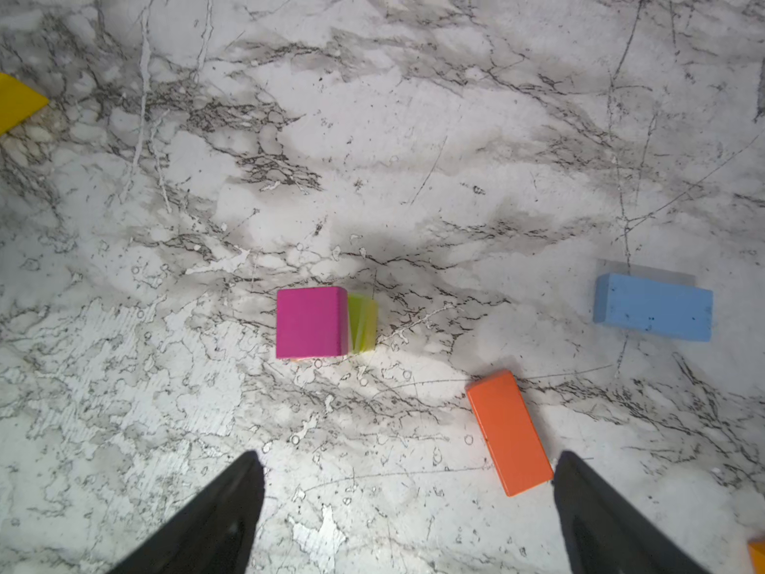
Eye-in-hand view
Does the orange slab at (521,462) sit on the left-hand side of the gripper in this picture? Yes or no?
no
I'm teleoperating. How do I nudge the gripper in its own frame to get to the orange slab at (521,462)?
The fingertips will meet the orange slab at (521,462) after a gripper-frame move of 6.5 centimetres to the right, 8.3 centimetres down and 6.3 centimetres forward.
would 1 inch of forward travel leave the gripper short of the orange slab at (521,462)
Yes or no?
yes
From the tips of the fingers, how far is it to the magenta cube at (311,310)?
About 8.1 centimetres.
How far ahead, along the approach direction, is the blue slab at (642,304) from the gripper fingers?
Close to 10.8 centimetres.
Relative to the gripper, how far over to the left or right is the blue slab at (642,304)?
Roughly 14.1 centimetres to the right for the blue slab at (642,304).
